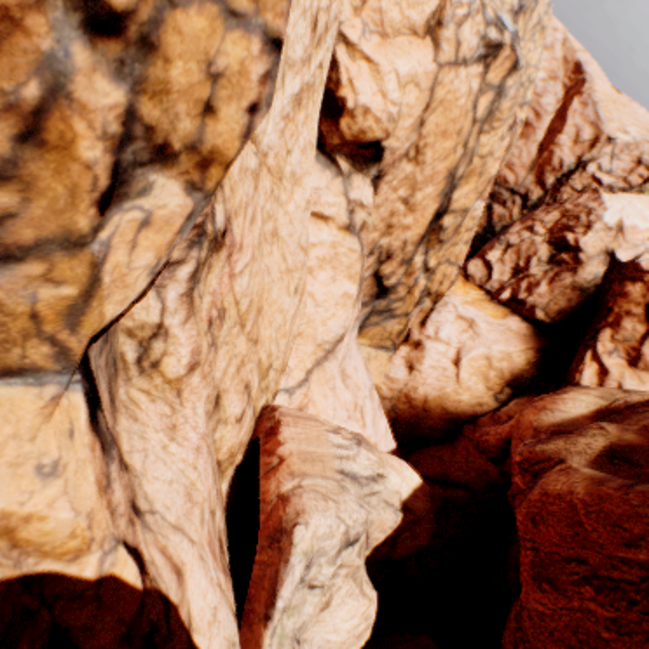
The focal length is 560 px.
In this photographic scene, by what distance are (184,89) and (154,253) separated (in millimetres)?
2306

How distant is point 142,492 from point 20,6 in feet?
28.5

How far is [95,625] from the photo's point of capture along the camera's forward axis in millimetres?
8123

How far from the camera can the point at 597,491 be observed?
14339 millimetres

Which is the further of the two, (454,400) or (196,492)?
(454,400)

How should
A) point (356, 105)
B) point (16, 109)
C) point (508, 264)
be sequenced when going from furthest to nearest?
1. point (508, 264)
2. point (356, 105)
3. point (16, 109)

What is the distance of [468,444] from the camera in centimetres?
3354

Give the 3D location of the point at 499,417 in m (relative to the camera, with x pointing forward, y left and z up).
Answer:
(33.78, -10.52, -5.72)

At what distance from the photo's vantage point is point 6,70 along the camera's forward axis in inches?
206

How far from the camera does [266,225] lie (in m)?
16.7

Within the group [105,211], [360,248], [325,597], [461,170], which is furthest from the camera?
[461,170]

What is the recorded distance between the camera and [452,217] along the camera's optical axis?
1206 inches

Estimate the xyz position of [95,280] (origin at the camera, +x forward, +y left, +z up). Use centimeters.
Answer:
(755, 314, 59)

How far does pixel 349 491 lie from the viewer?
52.8 feet

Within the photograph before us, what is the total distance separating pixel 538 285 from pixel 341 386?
18857 millimetres

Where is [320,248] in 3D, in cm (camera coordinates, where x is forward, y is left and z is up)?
(2220, 21, 293)

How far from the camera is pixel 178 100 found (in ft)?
23.0

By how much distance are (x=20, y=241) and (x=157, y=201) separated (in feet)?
6.21

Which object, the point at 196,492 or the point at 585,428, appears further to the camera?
the point at 585,428

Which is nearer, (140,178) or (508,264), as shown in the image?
(140,178)

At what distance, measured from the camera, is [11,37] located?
5092mm

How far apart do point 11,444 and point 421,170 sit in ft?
74.0

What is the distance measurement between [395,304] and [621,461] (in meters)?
17.6
